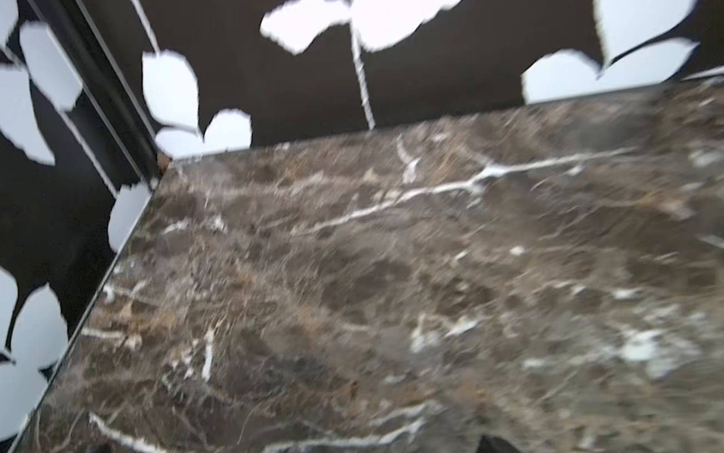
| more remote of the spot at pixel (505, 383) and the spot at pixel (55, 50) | spot at pixel (55, 50) |
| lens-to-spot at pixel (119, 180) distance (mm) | 417 |
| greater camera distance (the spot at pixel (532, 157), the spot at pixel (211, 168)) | spot at pixel (211, 168) |
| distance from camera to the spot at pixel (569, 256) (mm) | 284 |
